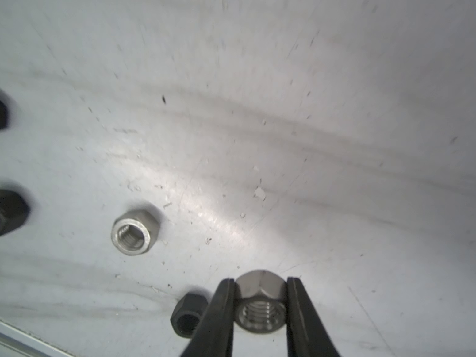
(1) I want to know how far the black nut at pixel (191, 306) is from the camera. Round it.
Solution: Depth: 0.14 meters.
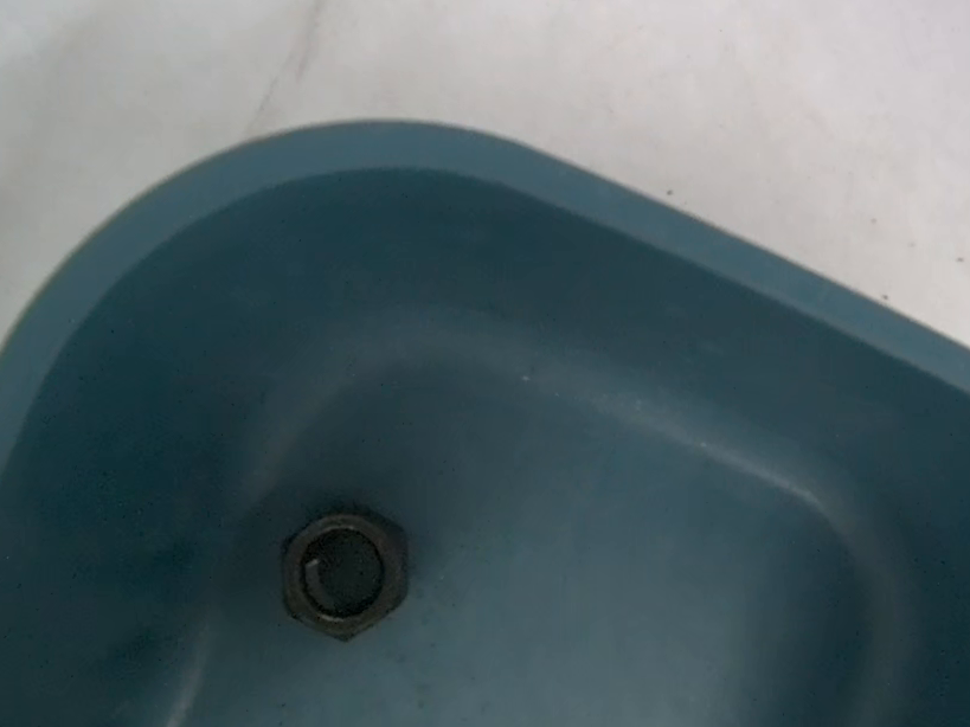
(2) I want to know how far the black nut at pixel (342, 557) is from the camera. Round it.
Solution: Depth: 0.15 meters.
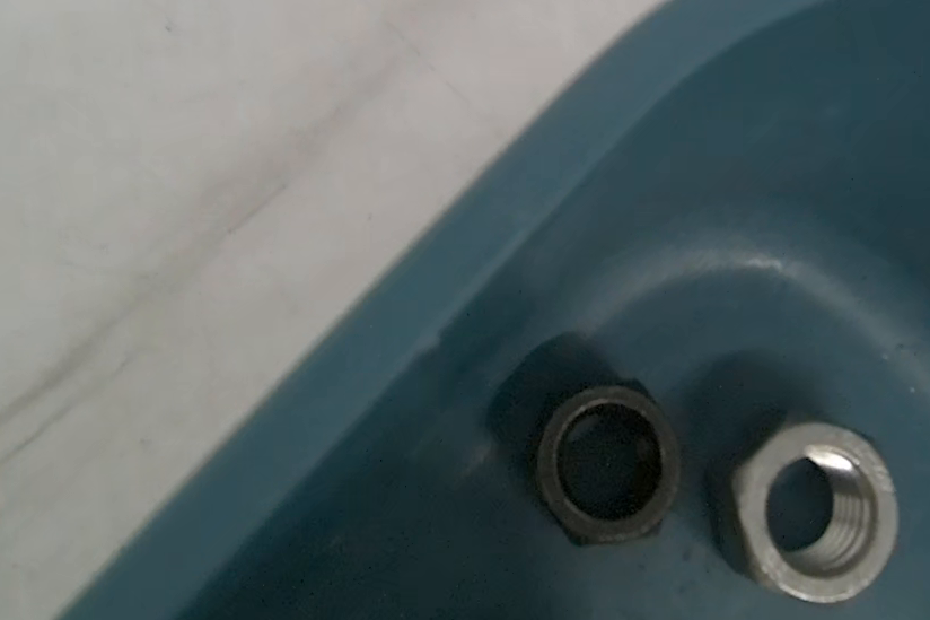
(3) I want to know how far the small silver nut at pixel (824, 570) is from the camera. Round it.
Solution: Depth: 0.11 meters.
